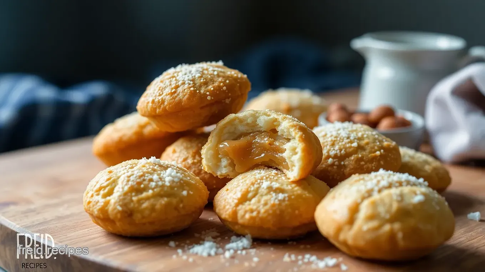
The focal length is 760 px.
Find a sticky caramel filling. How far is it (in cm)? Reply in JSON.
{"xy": [255, 149], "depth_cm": 40.7}
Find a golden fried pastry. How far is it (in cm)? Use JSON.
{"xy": [384, 217], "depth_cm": 34.5}
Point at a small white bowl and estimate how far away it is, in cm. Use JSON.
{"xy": [401, 133], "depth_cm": 51.3}
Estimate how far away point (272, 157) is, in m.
0.40
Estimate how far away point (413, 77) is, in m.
0.59
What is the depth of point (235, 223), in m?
0.38
